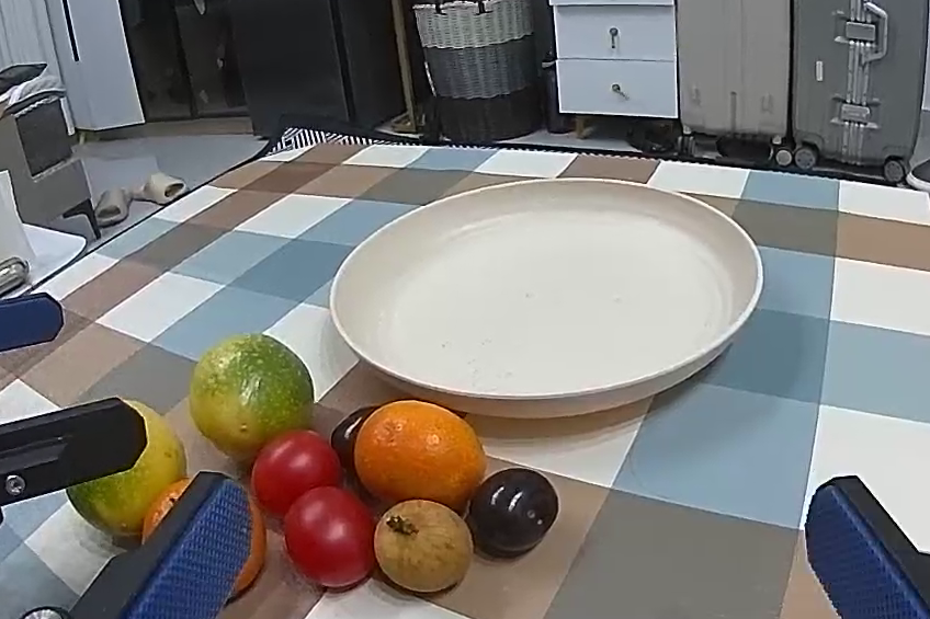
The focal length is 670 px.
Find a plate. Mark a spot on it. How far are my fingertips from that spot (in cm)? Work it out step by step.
Where the fingertips would meet: pixel (536, 482), depth ~ 12.9 cm
Plate: pixel (537, 298), depth ~ 34.7 cm
Ahead = object depth - fingertip depth = 34.7 - 12.9 = 21.8 cm
Right of the fingertips ~ 0.3 cm
Down from the fingertips ~ -3.6 cm
Straight-line distance = sqrt(ahead**2 + right**2 + down**2) = sqrt(21.8**2 + 0.3**2 + (-3.6)**2) = 22.1 cm
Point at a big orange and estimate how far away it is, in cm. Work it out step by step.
Location: (416, 451)
Edges: (356, 444), (485, 462)
Size in pixels = sqrt((485 - 356)**2 + (462 - 444)**2) = 130 px
Real size ~ 4.3 cm
Depth = focal length * real size / size in pixels = 670 * 4.3 / 130 = 22.2 cm
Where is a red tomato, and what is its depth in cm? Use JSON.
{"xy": [330, 531], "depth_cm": 19.5}
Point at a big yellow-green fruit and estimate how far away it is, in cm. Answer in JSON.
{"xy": [116, 501], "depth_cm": 19.0}
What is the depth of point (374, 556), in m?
0.202
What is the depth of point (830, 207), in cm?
41.7
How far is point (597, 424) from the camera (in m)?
0.263
